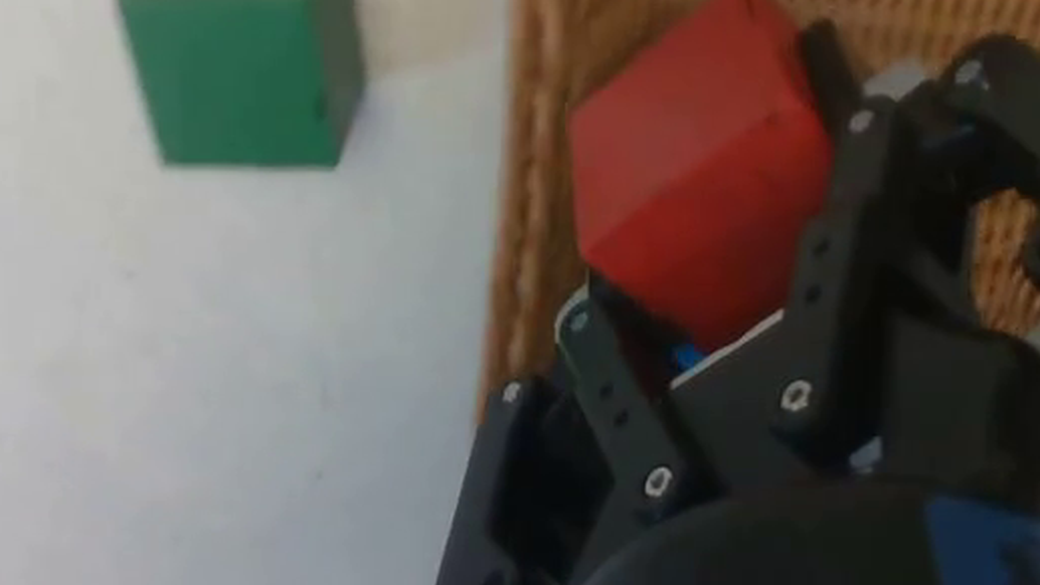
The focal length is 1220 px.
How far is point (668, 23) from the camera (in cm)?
33.8
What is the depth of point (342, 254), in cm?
41.4
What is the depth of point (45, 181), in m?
0.40
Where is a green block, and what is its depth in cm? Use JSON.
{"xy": [236, 9], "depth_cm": 30.4}
